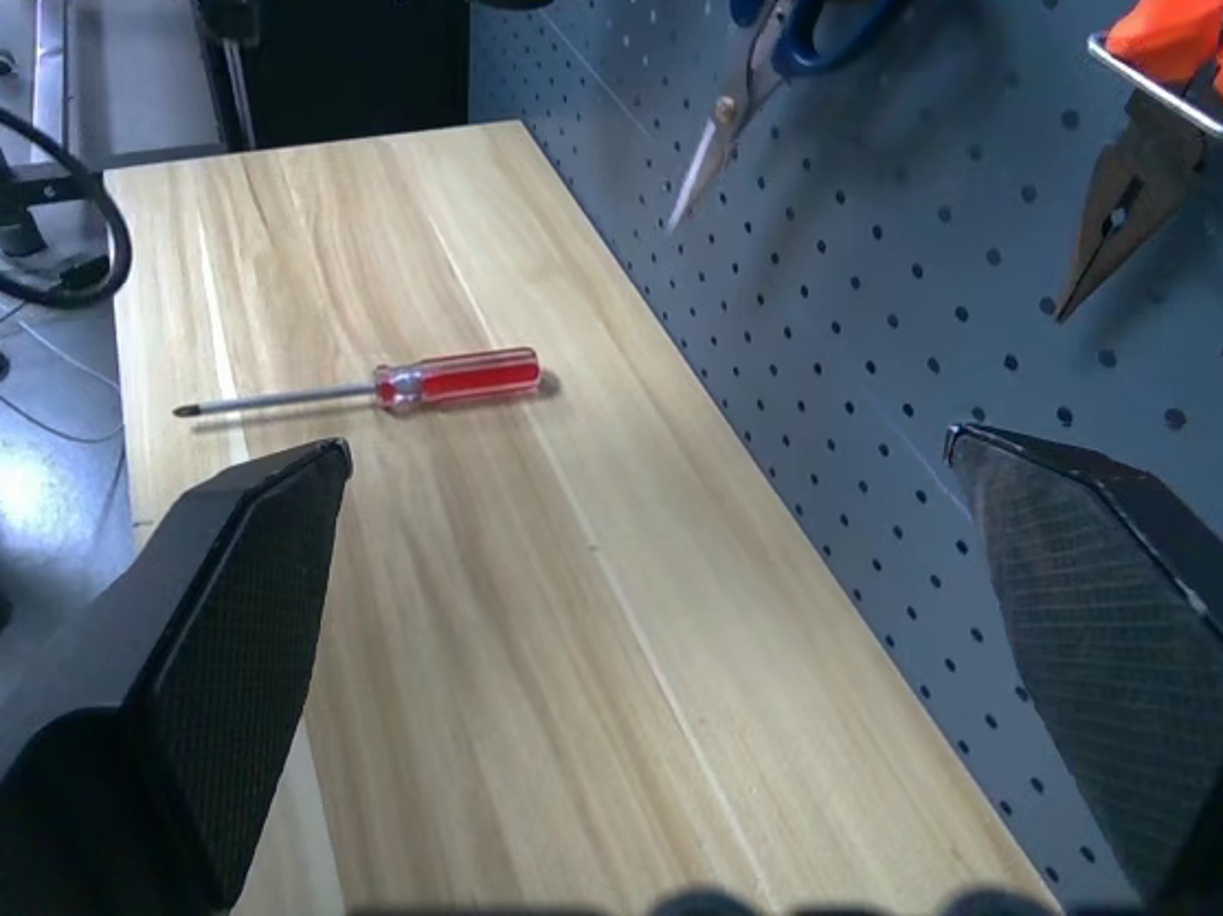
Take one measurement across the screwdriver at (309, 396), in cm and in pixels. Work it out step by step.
Physical size ≈ 18.4 cm
Edge pixels: (174, 414), (538, 368)
Size in the image = sqrt((538 - 174)^2 + (414 - 368)^2) = 367 px
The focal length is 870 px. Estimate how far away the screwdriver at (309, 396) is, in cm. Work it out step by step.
Depth = focal length * physical size / size in the image = 870 * 18.4 / 367 = 43.6 cm
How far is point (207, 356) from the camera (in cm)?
46.6
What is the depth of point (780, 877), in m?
0.309
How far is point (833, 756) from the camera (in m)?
0.341
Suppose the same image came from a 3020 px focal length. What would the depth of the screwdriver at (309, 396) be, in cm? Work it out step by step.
Depth = focal length * physical size / size in the image = 3020 * 18.4 / 367 = 151.4 cm
